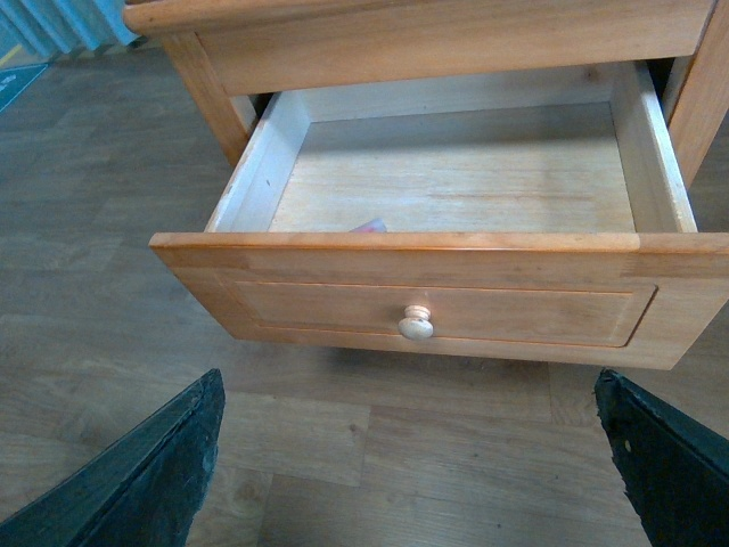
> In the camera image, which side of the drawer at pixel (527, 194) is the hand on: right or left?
left
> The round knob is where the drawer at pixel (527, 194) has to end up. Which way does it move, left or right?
left
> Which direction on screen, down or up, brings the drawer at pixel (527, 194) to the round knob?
down
